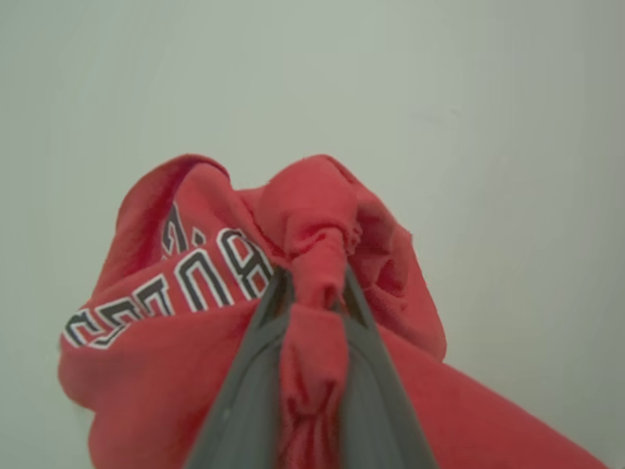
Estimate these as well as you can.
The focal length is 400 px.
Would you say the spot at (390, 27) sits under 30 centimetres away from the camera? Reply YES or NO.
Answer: NO.
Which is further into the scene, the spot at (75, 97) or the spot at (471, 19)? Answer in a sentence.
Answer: The spot at (471, 19) is the farther one.
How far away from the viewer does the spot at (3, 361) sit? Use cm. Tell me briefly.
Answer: About 34.5 centimetres.
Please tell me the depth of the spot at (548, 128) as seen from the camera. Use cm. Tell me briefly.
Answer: 63.6 centimetres.
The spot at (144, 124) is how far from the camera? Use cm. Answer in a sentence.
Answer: It's 39.9 centimetres away.
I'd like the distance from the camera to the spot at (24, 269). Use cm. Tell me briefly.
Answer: 35.2 centimetres, roughly.
